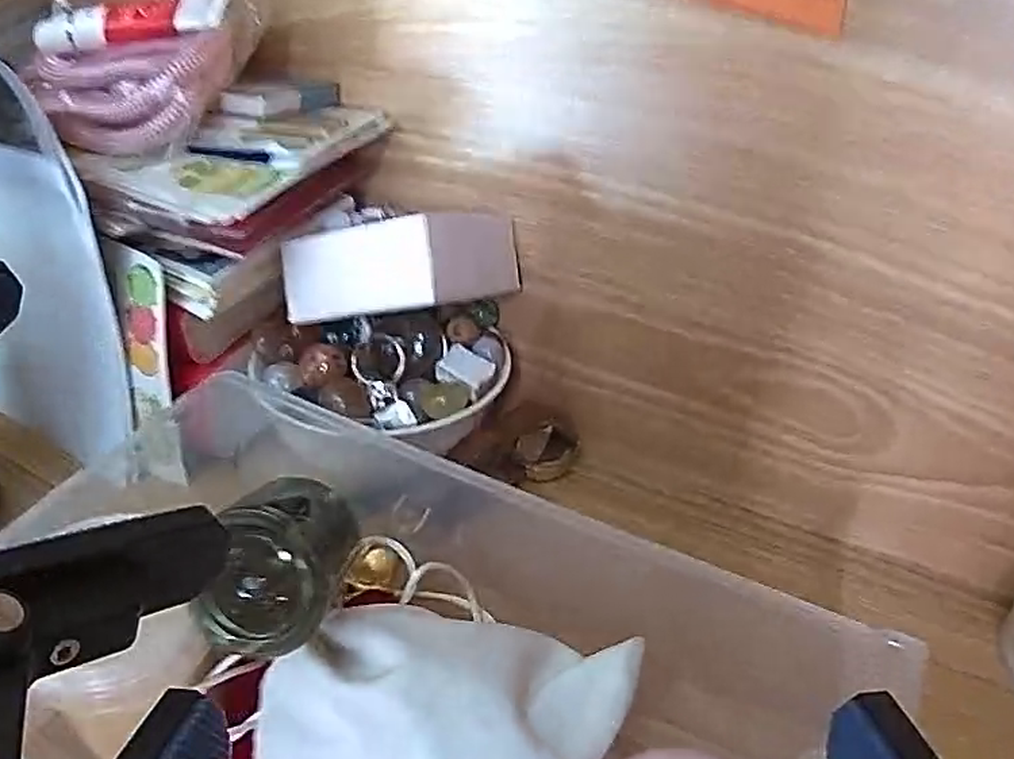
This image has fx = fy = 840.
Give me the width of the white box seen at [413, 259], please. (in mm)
35 mm

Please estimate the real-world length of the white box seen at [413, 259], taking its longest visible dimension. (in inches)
3.9 in

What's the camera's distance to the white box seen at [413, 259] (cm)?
29.8 cm

